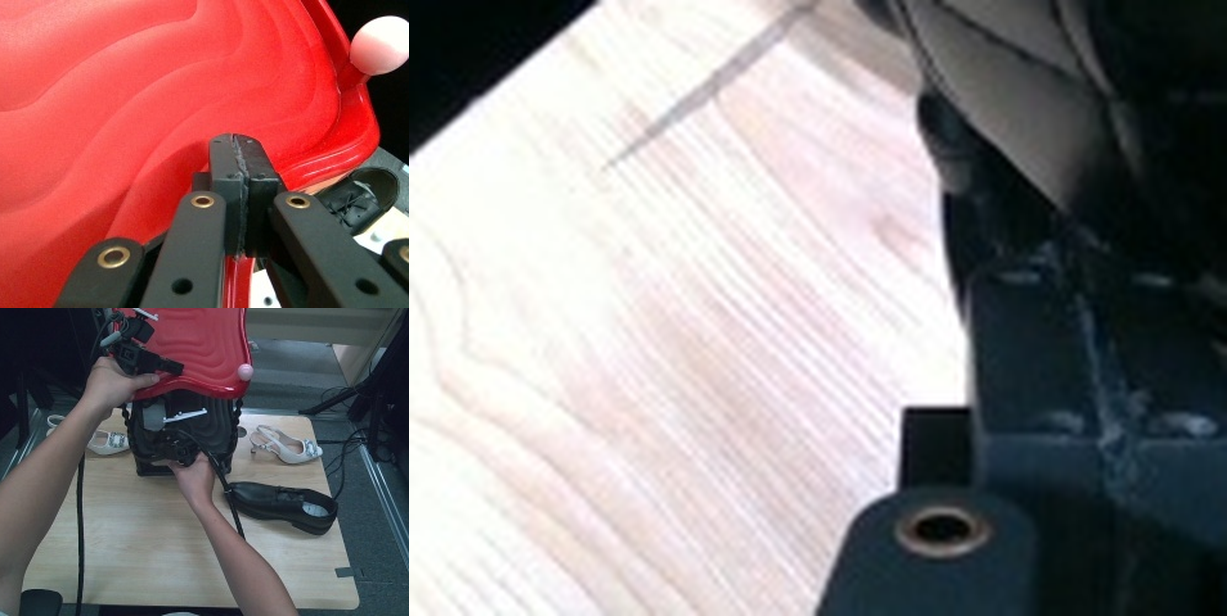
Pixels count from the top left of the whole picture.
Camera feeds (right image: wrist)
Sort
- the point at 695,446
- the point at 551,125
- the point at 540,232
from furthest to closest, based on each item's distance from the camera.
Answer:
1. the point at 551,125
2. the point at 540,232
3. the point at 695,446

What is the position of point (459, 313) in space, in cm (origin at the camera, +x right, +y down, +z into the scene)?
(-10.4, 0.1, 36.1)

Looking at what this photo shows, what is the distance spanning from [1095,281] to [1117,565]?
0.030m

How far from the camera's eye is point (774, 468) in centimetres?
28.7

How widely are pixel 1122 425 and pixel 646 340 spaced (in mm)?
253

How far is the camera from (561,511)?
30.6cm

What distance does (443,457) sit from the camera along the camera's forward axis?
1.088 ft

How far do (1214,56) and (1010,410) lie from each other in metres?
0.030

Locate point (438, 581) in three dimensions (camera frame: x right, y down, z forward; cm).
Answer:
(-9.5, 6.9, 31.0)

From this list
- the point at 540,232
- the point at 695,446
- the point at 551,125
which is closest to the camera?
the point at 695,446

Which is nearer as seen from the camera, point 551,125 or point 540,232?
point 540,232

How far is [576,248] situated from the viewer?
0.356m

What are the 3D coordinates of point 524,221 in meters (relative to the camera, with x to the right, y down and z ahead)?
(-0.089, -0.026, 0.371)

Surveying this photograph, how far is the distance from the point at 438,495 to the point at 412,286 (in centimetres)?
8.0

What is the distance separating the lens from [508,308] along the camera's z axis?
1.159 ft

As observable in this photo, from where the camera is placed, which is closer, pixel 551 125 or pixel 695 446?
pixel 695 446

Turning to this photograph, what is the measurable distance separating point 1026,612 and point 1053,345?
0.103ft

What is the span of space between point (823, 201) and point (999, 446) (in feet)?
0.814

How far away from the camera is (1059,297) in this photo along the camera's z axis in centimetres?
10.7

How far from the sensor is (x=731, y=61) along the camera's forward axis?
0.374m

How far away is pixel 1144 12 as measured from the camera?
0.266 ft

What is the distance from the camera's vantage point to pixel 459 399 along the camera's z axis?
1.121 feet
